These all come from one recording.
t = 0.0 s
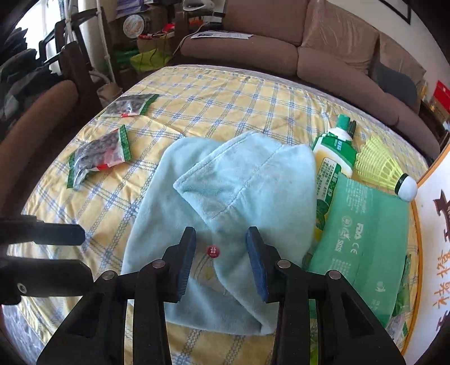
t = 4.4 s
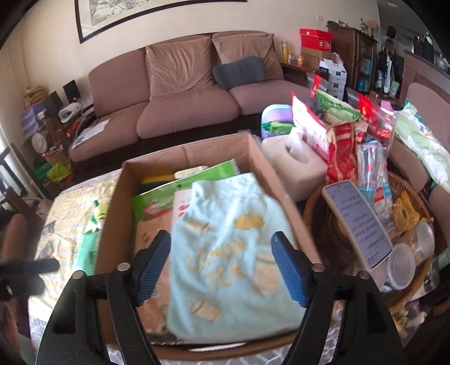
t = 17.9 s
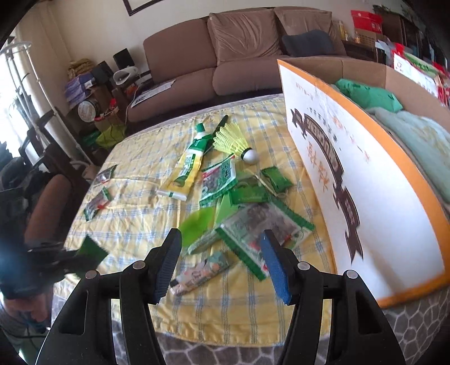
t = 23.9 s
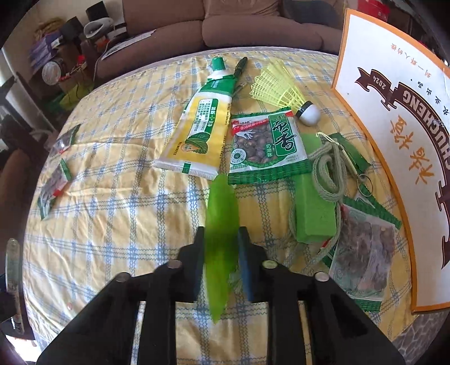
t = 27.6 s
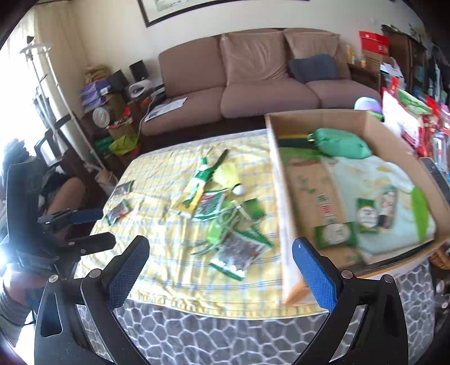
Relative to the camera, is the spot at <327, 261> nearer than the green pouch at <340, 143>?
yep
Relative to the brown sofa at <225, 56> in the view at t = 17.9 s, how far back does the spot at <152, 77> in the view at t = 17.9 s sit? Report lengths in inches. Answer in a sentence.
Measured from the camera, the spot at <152, 77> in the view at t = 17.9 s sits behind the brown sofa at <225, 56> in the view at t = 17.9 s by 8.0 in.
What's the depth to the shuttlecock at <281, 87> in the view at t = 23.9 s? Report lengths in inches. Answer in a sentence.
Seen from the camera, the shuttlecock at <281, 87> in the view at t = 23.9 s lies at a depth of 6.2 in.
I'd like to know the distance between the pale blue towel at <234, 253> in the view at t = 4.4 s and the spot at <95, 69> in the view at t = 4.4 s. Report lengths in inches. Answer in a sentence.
From the pale blue towel at <234, 253> in the view at t = 4.4 s to the spot at <95, 69> in the view at t = 4.4 s it is 72.1 in.
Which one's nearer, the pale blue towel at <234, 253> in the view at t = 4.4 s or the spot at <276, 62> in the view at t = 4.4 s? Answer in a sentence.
Checking the pale blue towel at <234, 253> in the view at t = 4.4 s against the spot at <276, 62> in the view at t = 4.4 s, the one with less depth is the pale blue towel at <234, 253> in the view at t = 4.4 s.
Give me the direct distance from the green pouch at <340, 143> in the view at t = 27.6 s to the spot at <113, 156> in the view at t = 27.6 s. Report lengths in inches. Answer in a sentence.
The real-world distance between the green pouch at <340, 143> in the view at t = 27.6 s and the spot at <113, 156> in the view at t = 27.6 s is approximately 63.8 in.
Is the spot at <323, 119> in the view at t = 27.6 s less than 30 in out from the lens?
yep
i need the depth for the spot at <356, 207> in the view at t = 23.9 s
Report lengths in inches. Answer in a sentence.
The spot at <356, 207> in the view at t = 23.9 s sits 4.4 in from the camera.
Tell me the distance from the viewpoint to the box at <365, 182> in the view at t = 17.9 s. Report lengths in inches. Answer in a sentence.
From the lens, the box at <365, 182> in the view at t = 17.9 s is about 3.4 in away.
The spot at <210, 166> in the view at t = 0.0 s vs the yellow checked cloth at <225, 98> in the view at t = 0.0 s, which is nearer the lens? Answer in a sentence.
Checking the spot at <210, 166> in the view at t = 0.0 s against the yellow checked cloth at <225, 98> in the view at t = 0.0 s, the one with less depth is the spot at <210, 166> in the view at t = 0.0 s.
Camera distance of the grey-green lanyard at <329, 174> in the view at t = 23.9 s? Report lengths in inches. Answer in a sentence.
The photo places the grey-green lanyard at <329, 174> in the view at t = 23.9 s at a depth of 4.7 in.
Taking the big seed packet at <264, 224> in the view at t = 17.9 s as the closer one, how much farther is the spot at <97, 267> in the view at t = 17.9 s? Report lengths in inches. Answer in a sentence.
The difference in camera distance, the spot at <97, 267> in the view at t = 17.9 s minus the big seed packet at <264, 224> in the view at t = 17.9 s, is 1.4 in.
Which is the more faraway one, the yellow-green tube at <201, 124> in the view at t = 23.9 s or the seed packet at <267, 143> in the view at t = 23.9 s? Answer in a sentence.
Between the yellow-green tube at <201, 124> in the view at t = 23.9 s and the seed packet at <267, 143> in the view at t = 23.9 s, the object deeper in the scene is the yellow-green tube.
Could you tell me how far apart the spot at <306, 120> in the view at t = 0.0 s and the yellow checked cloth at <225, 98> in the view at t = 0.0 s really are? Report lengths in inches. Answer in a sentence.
A straight line from the spot at <306, 120> in the view at t = 0.0 s to the yellow checked cloth at <225, 98> in the view at t = 0.0 s would be 4.9 in long.
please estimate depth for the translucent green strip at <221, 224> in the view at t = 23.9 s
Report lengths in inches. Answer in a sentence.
In camera coordinates, the translucent green strip at <221, 224> in the view at t = 23.9 s has a depth of 4.8 in.
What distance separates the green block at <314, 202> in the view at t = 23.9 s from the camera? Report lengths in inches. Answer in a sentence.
The green block at <314, 202> in the view at t = 23.9 s is at a depth of 4.2 in.
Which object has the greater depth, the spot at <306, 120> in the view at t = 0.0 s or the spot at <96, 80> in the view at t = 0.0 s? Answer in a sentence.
Depth comparison of the spot at <306, 120> in the view at t = 0.0 s and the spot at <96, 80> in the view at t = 0.0 s: the farther is the spot at <96, 80> in the view at t = 0.0 s.
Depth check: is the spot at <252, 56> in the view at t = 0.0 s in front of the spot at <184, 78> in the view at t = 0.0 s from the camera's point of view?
nope
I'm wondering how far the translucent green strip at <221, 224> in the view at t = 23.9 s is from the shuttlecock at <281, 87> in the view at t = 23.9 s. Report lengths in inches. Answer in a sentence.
As the crow flies, the shuttlecock at <281, 87> in the view at t = 23.9 s to the translucent green strip at <221, 224> in the view at t = 23.9 s is 6.1 in.
